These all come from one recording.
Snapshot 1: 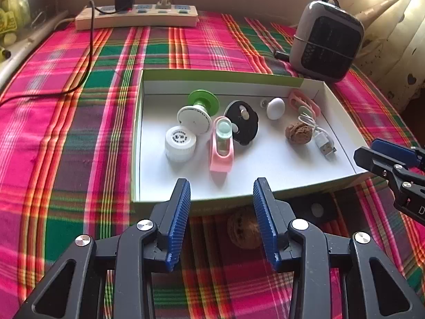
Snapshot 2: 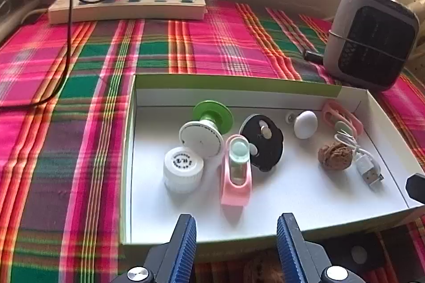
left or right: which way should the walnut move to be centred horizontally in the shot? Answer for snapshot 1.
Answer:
left
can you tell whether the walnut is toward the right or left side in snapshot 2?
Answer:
right
